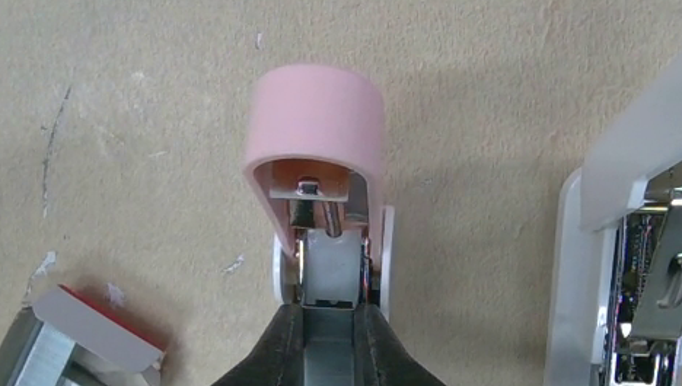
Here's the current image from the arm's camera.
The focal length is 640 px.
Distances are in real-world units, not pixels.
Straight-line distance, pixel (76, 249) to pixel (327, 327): 3.1 inches.
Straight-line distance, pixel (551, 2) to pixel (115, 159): 4.6 inches.
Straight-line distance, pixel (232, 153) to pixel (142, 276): 1.7 inches.
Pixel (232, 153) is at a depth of 6.6 inches.
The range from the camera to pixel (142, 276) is 6.9 inches.
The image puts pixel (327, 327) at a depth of 5.8 inches.
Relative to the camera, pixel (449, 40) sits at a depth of 6.2 inches.
